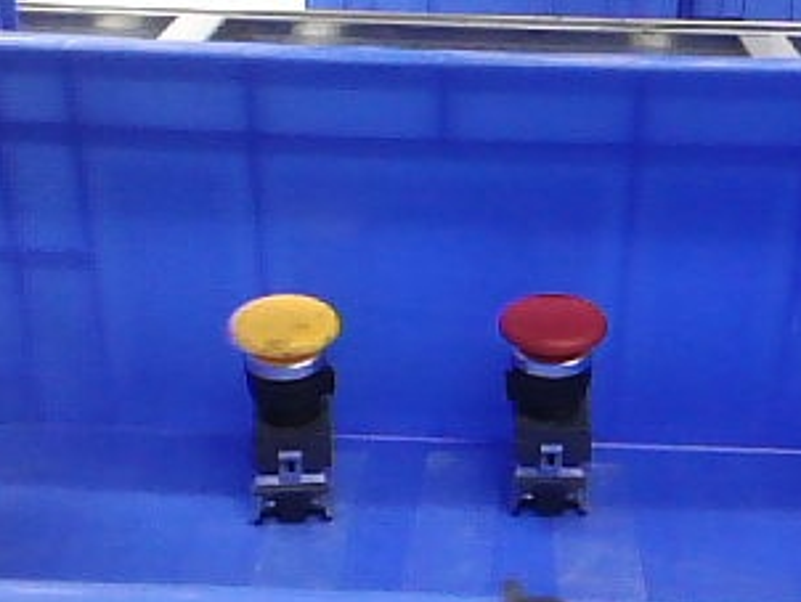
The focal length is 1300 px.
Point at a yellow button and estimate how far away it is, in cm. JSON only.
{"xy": [287, 324], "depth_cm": 42.8}
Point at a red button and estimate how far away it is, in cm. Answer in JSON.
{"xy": [553, 330], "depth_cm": 43.2}
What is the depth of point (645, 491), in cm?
46.9
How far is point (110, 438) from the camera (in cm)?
49.6
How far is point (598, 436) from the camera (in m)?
0.49
